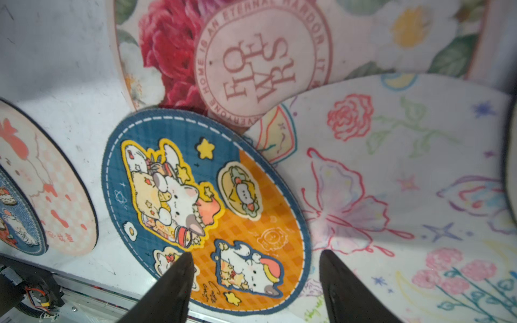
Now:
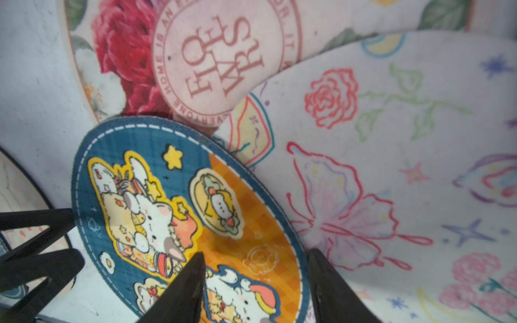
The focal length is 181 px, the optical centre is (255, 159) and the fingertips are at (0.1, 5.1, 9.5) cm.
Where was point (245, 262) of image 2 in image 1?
[259, 240]
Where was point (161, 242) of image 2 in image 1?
[183, 217]
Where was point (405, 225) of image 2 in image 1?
[394, 222]
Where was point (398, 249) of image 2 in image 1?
[386, 240]
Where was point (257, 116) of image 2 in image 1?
[285, 123]
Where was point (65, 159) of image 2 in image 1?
[97, 137]
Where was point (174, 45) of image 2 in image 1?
[217, 52]
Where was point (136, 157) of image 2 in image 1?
[170, 145]
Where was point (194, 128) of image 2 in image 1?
[227, 127]
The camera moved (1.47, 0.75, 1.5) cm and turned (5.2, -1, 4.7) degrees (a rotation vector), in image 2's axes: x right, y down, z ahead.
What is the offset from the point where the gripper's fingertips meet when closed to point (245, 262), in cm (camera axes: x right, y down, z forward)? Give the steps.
In image 1: (259, 240)
Lens distortion: small
Corrected for the turn = (259, 240) rotated by (-5.2, 1, -4.7) degrees = (270, 260)
Shift in x = 270 - 245 = 25 px
Pixels from centre = 270 - 255 = 15 px
Depth = (focal length * move right - pixels from centre * move ahead) / shift = (181 * 1.47 - 15 * 1.5) / 25 = (266.07 - 22.5) / 25 = 243.57 / 25 = 9.7 cm
Right of the camera ~ -0.5 cm
Down from the camera ~ 5.2 cm
Offset = (right, down, depth) - fingertips = (-0.5, 5.2, 9.7) - (0.1, 5.1, 9.5) = (-0.6, 0.1, 0.2) cm
Is that point where the fingertips would close? yes
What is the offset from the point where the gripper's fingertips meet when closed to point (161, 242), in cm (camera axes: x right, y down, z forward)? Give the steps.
In image 1: (183, 217)
Lens distortion: small
Corrected for the turn = (183, 217) rotated by (-5.2, 1, -4.7) degrees = (190, 241)
Shift in x = 190 - 161 = 29 px
Pixels from centre = 190 - 255 = -65 px
Depth = (focal length * move right - pixels from centre * move ahead) / shift = (181 * 1.47 - (-65) * 1.5) / 29 = (266.07 - (-97.5)) / 29 = 363.57 / 29 = 12.5 cm
Right of the camera ~ -6.4 cm
Down from the camera ~ 5.4 cm
Offset = (right, down, depth) - fingertips = (-6.4, 5.4, 12.5) - (0.1, 5.1, 9.5) = (-6.5, 0.3, 3.0) cm
Is that point where the fingertips would close? no
